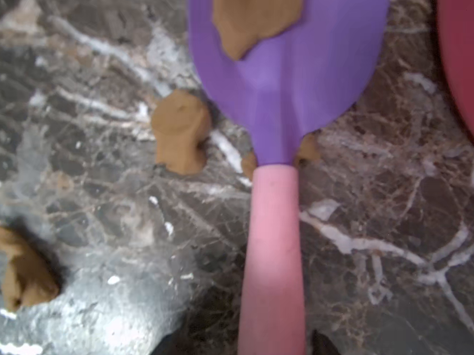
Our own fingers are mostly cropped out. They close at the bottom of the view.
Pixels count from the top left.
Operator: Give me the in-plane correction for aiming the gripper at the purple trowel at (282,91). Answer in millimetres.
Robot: Right: 15 mm, up: 84 mm.
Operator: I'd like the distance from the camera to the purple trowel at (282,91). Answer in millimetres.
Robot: 93 mm.
